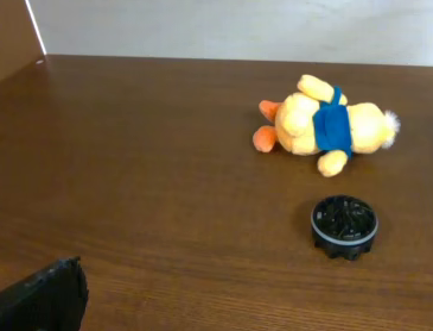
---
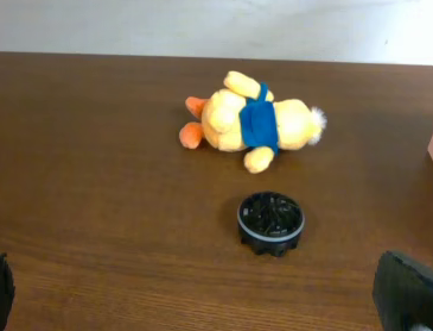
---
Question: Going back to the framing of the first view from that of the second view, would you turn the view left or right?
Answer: left

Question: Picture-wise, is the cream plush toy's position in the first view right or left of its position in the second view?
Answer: right

